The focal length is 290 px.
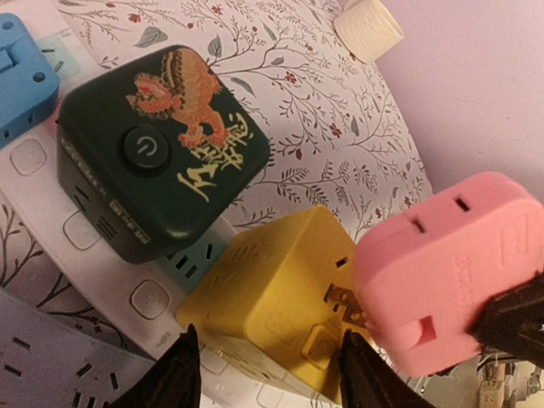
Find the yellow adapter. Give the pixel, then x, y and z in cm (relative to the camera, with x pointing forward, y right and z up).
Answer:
(272,297), at (8.5, 0.1, -3.0)

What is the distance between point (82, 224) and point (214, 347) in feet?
0.250

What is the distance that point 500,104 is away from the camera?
39.2 cm

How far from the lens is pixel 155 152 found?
0.071 metres

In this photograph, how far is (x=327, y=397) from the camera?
8.4 cm

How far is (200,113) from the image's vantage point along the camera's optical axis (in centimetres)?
8.6

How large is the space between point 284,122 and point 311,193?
0.068 meters

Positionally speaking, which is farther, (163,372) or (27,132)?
(27,132)

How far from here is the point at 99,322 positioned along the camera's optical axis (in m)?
0.118

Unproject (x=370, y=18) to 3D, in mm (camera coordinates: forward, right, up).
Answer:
(371, 156, 282)

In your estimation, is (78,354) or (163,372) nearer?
(163,372)

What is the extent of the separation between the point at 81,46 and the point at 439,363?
0.216 metres

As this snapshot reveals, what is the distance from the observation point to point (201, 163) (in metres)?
0.082

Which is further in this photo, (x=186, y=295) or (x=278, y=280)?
(x=186, y=295)

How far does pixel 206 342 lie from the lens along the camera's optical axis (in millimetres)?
114

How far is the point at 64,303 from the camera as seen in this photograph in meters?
0.110

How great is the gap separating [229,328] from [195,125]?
6.3 centimetres

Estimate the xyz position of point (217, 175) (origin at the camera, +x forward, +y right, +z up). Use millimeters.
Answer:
(84, -15, 7)
